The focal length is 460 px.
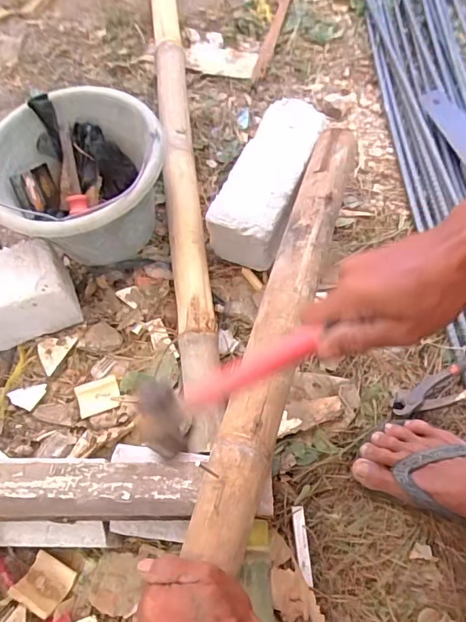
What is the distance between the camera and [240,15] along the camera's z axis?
995 mm

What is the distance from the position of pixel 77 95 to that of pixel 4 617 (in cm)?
69.5

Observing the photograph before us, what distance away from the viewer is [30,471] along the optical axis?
474 millimetres

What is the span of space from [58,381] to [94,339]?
0.262 ft

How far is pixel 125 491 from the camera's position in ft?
1.52

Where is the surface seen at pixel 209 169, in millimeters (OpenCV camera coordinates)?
(-41, -246, 830)

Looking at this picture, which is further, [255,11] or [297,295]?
[255,11]

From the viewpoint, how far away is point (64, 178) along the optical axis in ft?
2.50

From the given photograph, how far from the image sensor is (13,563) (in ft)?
1.79

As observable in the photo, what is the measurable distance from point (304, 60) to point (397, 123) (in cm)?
25.4

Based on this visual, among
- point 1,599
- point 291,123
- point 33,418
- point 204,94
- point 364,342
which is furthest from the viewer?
point 204,94

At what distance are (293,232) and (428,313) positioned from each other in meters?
0.29

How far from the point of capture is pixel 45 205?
714 mm

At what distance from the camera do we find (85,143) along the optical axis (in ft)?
2.34

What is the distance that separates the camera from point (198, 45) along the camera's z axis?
980 mm

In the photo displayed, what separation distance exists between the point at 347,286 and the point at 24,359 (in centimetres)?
53.1

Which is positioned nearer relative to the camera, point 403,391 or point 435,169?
point 403,391

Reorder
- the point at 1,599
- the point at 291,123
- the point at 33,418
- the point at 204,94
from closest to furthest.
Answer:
the point at 1,599
the point at 33,418
the point at 291,123
the point at 204,94

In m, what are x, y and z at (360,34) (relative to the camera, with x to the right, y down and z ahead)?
(0.258, -0.554, 0.976)

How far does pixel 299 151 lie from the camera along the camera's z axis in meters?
0.71

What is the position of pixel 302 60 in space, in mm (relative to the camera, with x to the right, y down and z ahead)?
(138, -494, 954)

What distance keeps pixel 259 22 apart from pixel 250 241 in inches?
23.07
